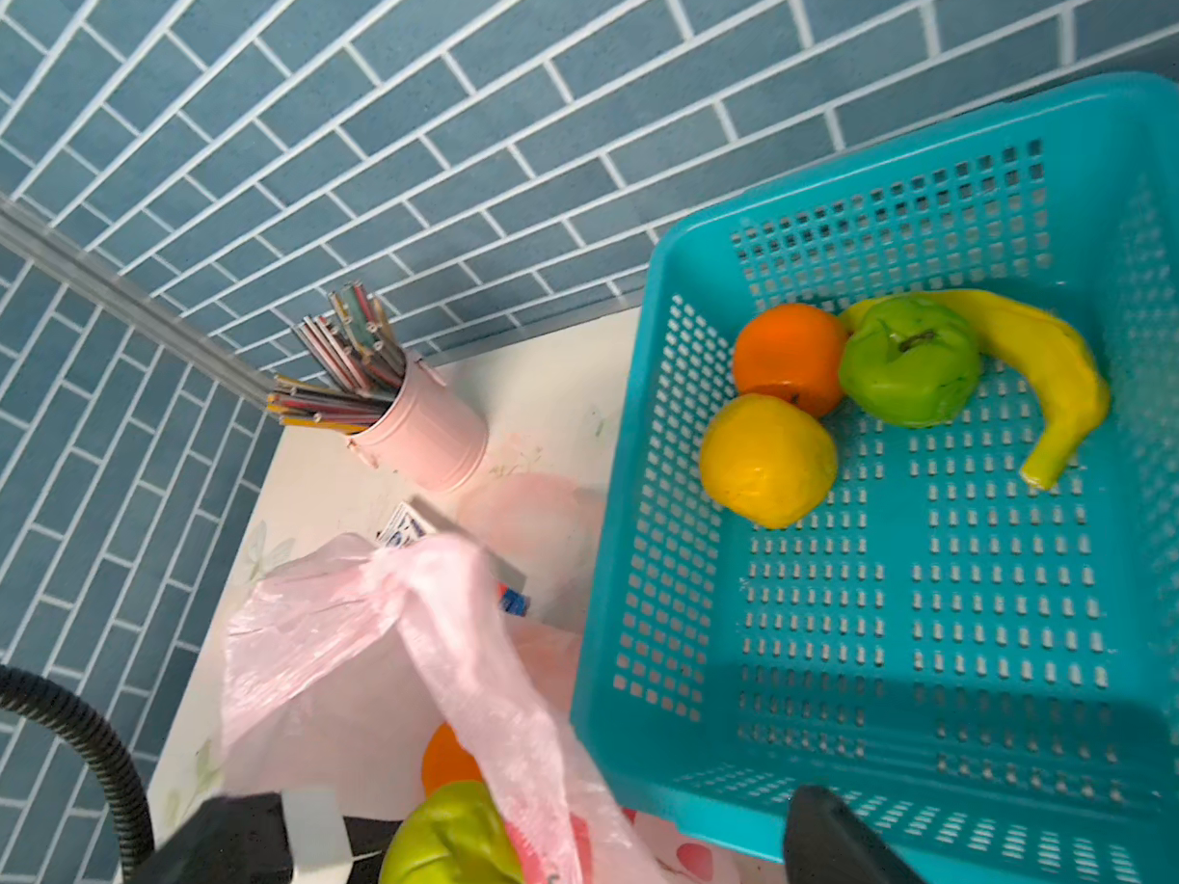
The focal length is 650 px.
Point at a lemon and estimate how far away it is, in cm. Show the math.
Position in the image: (765, 460)
Edge pixels: (739, 514), (797, 407)
Apparent size = sqrt((797 - 739)^2 + (514 - 407)^2) = 122 px
Actual size: about 6.8 cm
Distance from the camera = focal length * actual size / apparent size = 650 * 6.8 / 122 = 36.2 cm
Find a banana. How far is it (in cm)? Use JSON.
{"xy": [1068, 366], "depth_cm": 34.2}
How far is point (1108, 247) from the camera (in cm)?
34.7
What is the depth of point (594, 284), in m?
0.646
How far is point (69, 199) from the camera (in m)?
0.704
